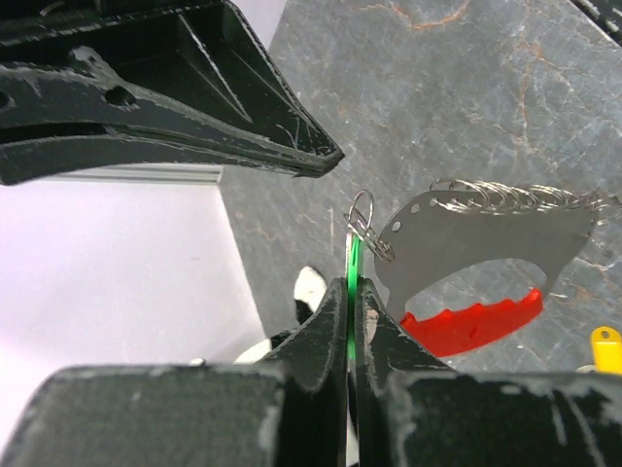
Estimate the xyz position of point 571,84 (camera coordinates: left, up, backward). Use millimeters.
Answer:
(-209, 120, -314)

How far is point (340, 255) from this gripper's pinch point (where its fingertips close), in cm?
45.0

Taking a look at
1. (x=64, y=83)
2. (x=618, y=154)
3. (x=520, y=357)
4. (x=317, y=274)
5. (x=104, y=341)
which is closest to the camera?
(x=64, y=83)

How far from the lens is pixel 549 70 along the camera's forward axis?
32.9cm

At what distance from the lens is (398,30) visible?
1.571 feet

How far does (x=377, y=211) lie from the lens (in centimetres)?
52.6

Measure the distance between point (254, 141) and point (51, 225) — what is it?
31.54 inches

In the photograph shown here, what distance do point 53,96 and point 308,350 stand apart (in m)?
0.12

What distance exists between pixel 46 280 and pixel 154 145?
2.368 ft

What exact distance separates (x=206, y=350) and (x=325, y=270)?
311 mm

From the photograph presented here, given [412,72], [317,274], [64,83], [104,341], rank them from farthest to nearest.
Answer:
[104,341] → [317,274] → [412,72] → [64,83]

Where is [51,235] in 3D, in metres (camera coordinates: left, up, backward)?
(0.466, -0.005, -0.812)

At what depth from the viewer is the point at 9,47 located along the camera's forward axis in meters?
0.13

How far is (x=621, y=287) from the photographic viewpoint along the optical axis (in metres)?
0.29

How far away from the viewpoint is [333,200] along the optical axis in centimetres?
60.8

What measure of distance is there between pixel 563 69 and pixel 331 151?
0.873 ft

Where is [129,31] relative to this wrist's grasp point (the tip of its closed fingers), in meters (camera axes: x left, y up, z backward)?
(0.079, 0.091, -0.008)

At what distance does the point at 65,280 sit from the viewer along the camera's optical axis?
0.78 m

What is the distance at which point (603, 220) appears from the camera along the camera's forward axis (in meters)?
0.30

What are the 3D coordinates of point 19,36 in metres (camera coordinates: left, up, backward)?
(0.087, 0.059, -0.136)

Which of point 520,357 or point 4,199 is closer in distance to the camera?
point 520,357

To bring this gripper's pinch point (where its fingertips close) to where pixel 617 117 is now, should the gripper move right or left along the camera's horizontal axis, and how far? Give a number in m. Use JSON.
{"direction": "right", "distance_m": 0.212}

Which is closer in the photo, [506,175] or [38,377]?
[506,175]

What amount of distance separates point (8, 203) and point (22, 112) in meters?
0.81

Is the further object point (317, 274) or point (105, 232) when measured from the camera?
point (105, 232)

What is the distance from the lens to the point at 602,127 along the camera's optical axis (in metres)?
0.30

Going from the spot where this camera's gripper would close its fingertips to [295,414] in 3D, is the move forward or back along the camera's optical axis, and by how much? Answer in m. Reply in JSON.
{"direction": "back", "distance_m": 0.110}
